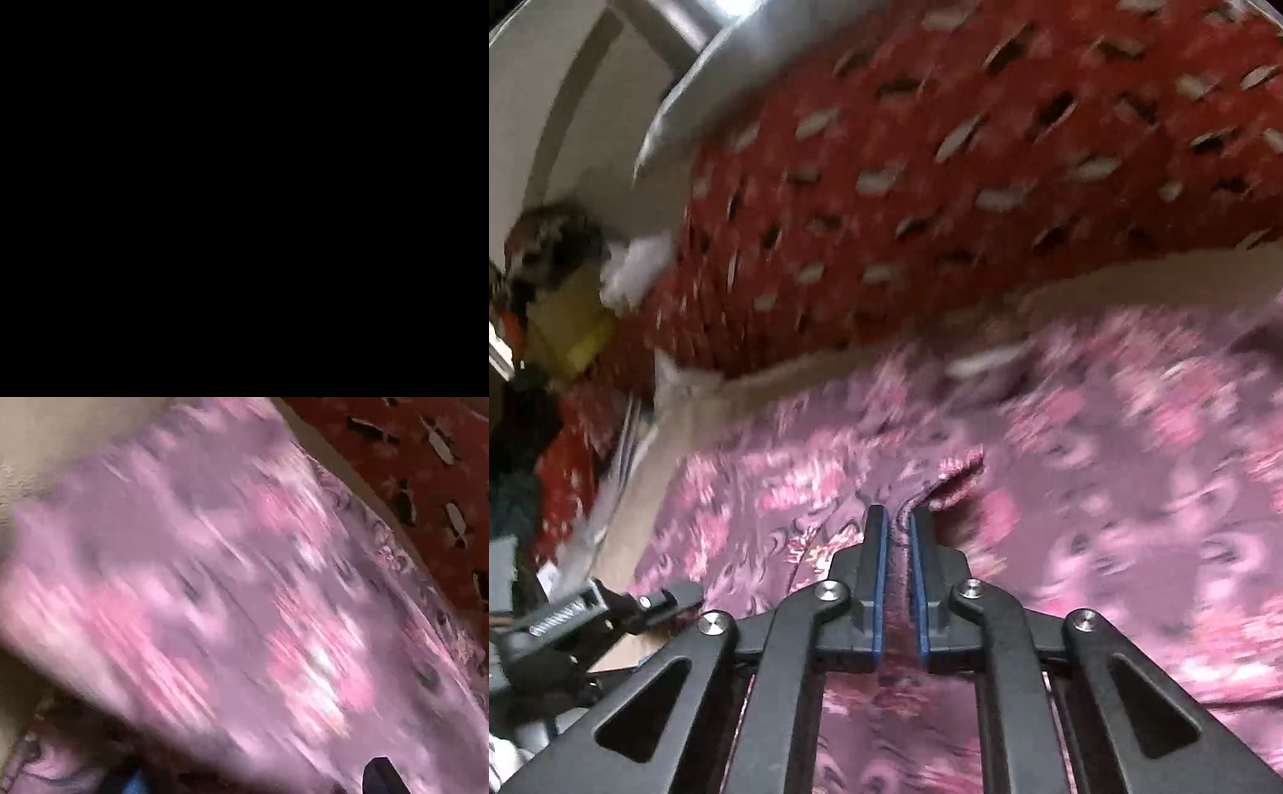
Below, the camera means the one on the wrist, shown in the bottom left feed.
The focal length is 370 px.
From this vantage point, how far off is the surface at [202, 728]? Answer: 9.1 cm
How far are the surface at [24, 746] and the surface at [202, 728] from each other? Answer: 5.4 cm
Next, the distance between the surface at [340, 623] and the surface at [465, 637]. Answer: 17.4 cm
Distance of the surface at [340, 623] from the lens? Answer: 14.7 cm
